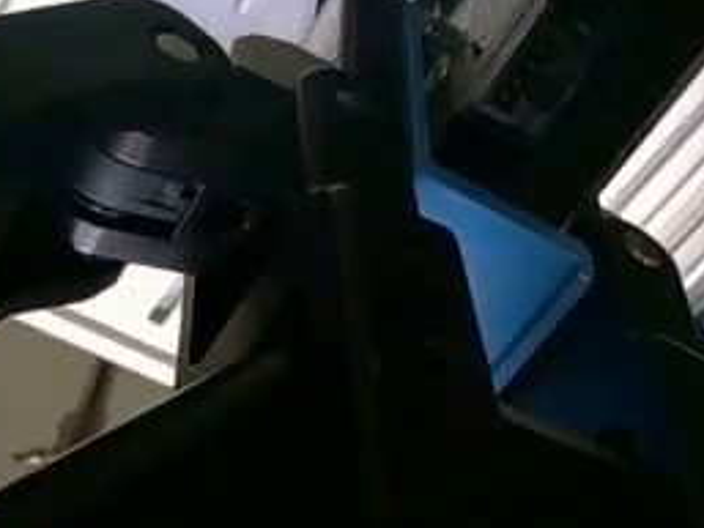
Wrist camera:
* **distance from camera to the surface at (571, 381) (cm):** 11.7
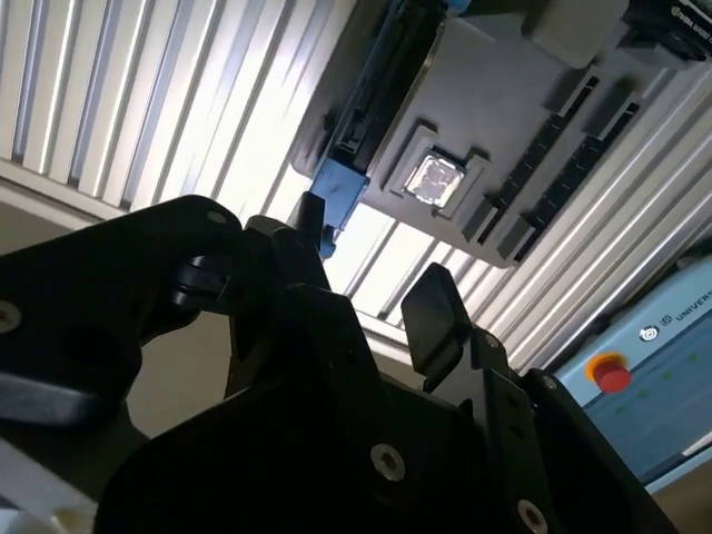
* **distance from camera to the surface at (303, 53) (cm):** 29.8
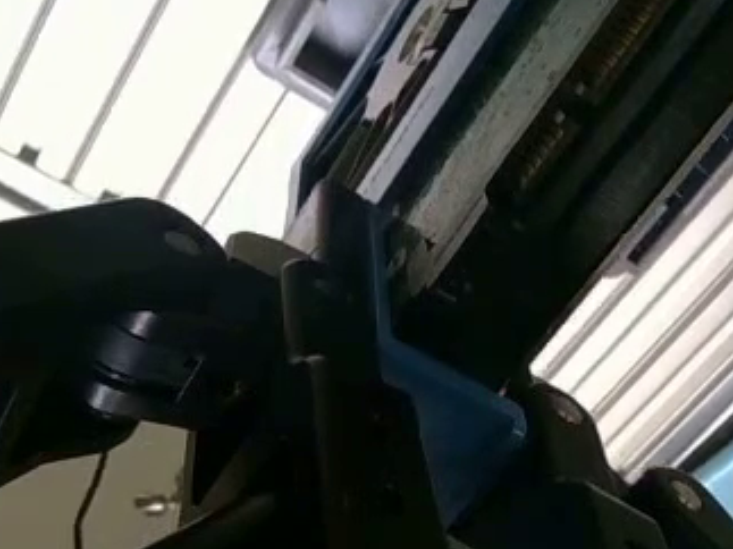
* **distance from camera to the surface at (200, 268) (cm):** 10.6
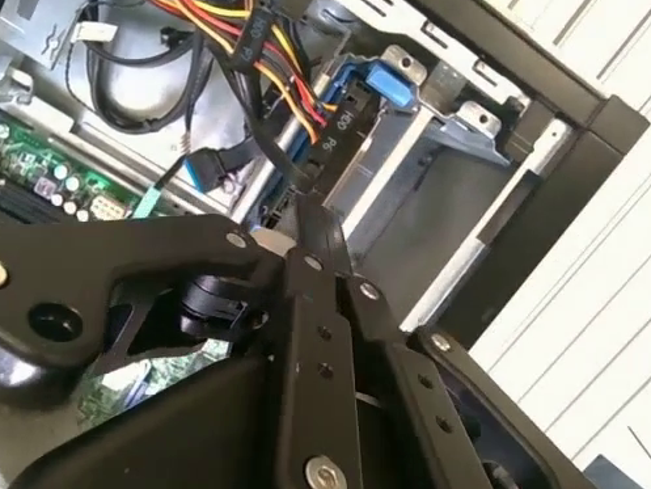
* **distance from camera to the surface at (283, 451) (cm):** 6.4
